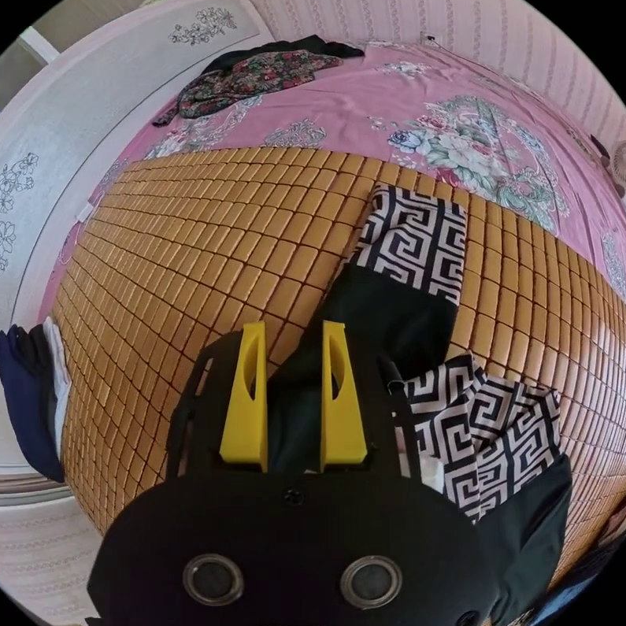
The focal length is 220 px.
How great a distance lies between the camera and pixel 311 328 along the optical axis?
0.191 meters

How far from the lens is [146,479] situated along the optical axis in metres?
0.178

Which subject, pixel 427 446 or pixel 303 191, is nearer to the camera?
pixel 427 446

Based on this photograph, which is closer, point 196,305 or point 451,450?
point 451,450

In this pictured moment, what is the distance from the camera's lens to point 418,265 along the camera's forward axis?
0.195 m

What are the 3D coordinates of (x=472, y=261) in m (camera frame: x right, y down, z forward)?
(0.161, -0.053, 0.189)

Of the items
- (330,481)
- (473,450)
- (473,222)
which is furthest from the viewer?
(473,222)

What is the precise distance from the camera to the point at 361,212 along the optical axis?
22.3 centimetres

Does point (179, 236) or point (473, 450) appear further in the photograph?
point (179, 236)

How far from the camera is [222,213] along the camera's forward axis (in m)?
0.260

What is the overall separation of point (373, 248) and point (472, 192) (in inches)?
6.56

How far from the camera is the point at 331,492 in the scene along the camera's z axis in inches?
1.68

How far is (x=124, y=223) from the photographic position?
1.047 ft

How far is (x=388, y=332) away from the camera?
0.598 feet

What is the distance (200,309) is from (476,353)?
0.280 metres

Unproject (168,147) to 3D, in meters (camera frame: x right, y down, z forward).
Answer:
(-0.337, -0.408, 0.377)

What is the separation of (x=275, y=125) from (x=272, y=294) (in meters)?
0.326

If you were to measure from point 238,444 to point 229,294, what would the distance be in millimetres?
187

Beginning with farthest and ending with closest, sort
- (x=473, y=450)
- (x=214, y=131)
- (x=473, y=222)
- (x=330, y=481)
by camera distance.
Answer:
(x=214, y=131) > (x=473, y=222) > (x=473, y=450) > (x=330, y=481)

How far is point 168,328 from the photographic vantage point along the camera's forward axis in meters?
0.225

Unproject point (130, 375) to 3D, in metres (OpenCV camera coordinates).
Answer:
(-0.238, 0.080, 0.220)

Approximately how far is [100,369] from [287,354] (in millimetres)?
312

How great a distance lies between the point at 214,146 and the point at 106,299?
340 millimetres
